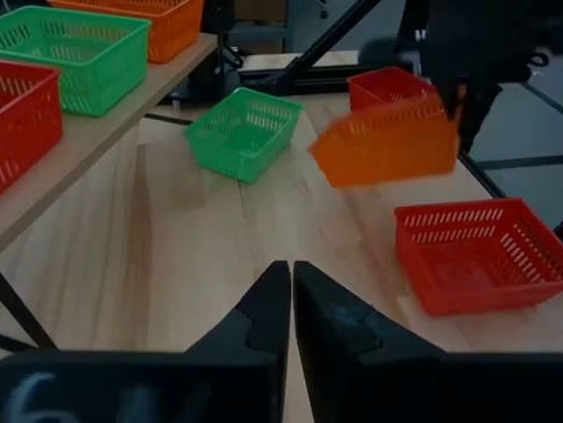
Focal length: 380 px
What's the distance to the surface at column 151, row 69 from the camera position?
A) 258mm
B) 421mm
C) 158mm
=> B
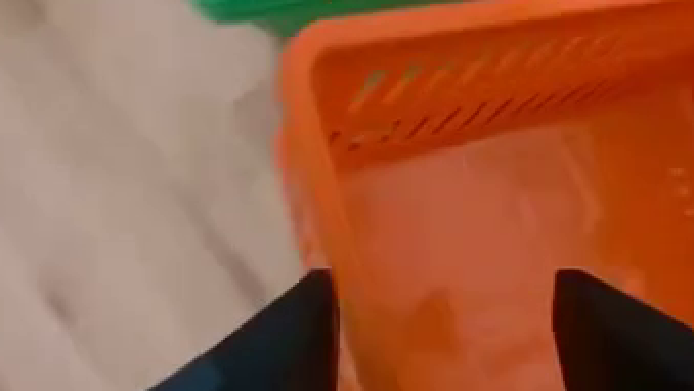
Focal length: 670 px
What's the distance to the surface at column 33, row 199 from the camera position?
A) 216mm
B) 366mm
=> B
